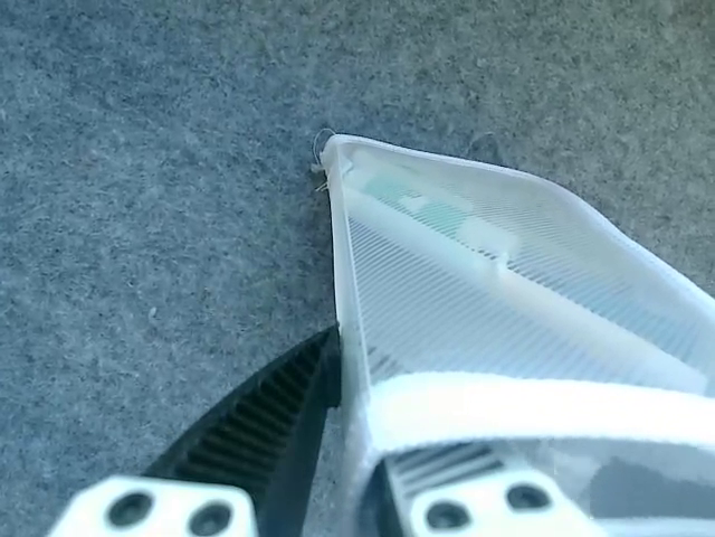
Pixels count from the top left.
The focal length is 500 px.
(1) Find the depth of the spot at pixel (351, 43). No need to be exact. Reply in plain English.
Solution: I'd say 28 centimetres.
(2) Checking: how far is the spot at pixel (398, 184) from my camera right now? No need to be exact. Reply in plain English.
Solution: I'd estimate 26 centimetres.
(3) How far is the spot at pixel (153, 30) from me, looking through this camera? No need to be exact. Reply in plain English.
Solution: Roughly 26 centimetres from the viewpoint.
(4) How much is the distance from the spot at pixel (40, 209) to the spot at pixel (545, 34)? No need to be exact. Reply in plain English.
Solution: Somewhere around 30 centimetres.
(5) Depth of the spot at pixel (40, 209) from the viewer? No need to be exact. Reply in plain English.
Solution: It's 24 centimetres away.
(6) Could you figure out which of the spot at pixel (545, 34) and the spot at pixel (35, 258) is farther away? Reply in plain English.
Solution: The spot at pixel (545, 34), I'd say.
